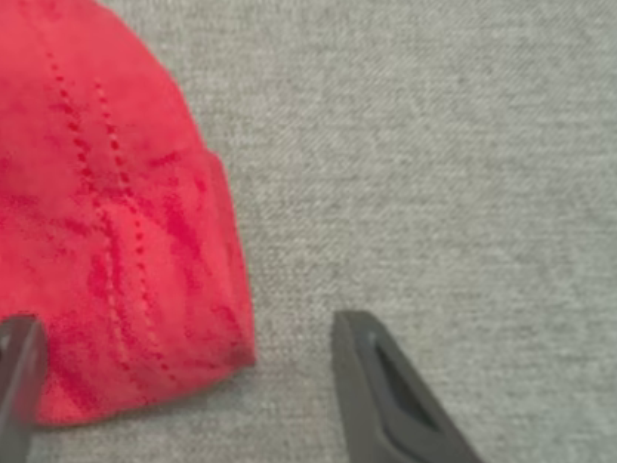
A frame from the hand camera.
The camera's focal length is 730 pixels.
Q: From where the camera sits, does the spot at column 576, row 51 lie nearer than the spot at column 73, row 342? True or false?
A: false
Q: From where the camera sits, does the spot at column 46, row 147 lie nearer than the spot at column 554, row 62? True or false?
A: true
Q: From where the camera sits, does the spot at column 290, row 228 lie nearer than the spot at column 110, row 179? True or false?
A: false
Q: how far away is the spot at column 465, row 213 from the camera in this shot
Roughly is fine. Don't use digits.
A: thirteen centimetres
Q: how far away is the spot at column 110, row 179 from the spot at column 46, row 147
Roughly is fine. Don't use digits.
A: one centimetre
